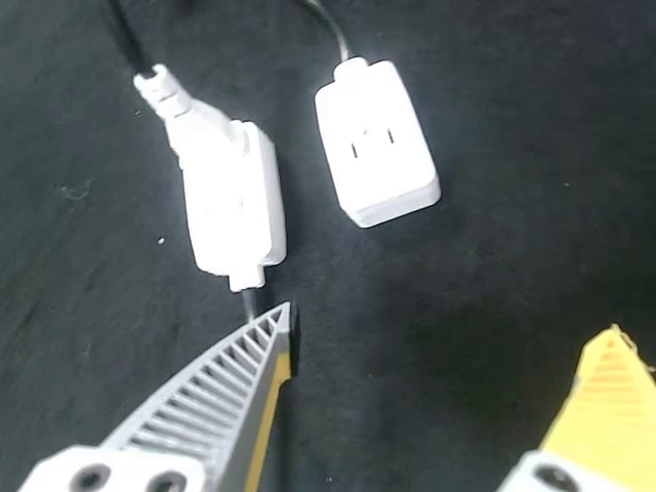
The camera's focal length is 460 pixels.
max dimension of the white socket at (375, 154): 0.06 meters
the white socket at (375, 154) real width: 0.03 meters
